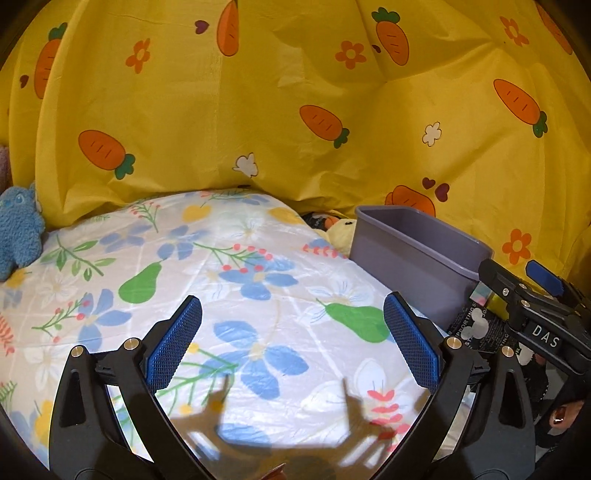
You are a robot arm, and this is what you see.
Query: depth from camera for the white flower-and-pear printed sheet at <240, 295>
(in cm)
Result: 26.6 centimeters, roughly.
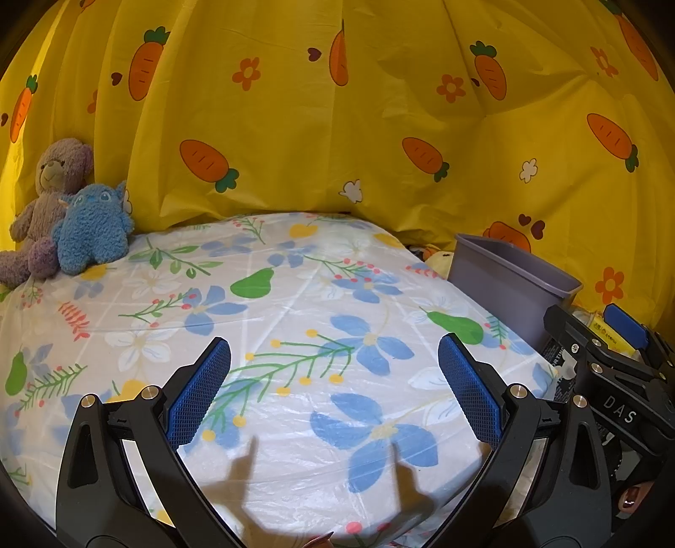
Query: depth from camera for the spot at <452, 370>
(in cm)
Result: 9.0 centimeters, roughly.
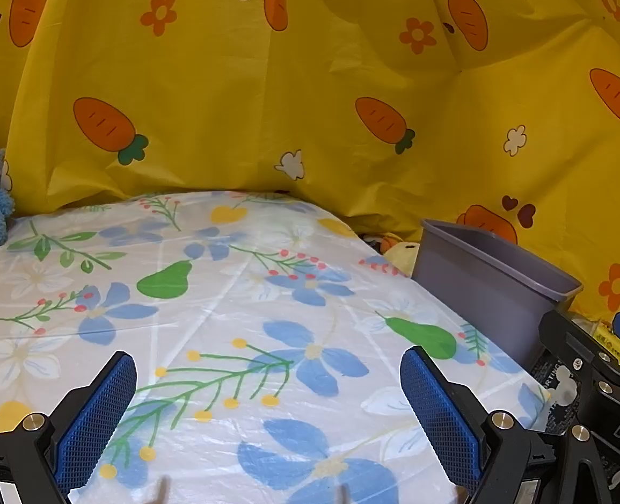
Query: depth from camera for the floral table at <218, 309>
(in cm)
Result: 31.5 centimeters, roughly.
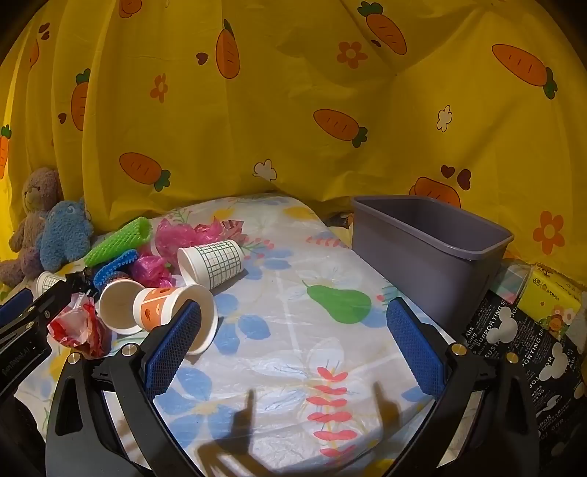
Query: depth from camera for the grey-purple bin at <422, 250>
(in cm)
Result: 22.3 centimeters, roughly.
